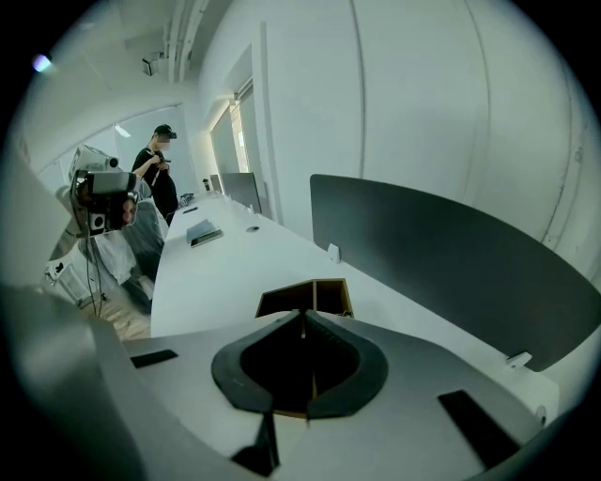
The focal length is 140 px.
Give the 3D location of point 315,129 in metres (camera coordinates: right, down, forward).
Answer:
(0.052, -0.387, 0.422)

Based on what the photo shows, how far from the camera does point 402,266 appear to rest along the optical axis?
281mm

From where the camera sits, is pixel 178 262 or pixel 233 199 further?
pixel 233 199

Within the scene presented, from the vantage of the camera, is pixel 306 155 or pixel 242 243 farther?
pixel 242 243

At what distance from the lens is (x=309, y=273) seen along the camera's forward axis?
0.419 meters

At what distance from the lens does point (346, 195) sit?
32.3 centimetres

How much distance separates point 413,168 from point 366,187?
149 mm

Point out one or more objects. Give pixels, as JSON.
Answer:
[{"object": "person", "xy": [161, 178]}]

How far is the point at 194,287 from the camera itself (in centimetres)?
40.1

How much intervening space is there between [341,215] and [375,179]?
150 mm

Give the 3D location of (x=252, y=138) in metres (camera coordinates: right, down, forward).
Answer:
(-0.446, -0.922, 1.094)

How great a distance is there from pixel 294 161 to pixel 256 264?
45.5 cm

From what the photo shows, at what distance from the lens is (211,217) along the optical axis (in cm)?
94.1

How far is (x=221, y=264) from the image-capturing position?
1.608 ft

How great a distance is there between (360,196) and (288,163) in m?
0.442

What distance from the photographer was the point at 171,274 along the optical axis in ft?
1.481

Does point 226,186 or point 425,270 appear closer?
point 425,270

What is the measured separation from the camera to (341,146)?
38.7 centimetres
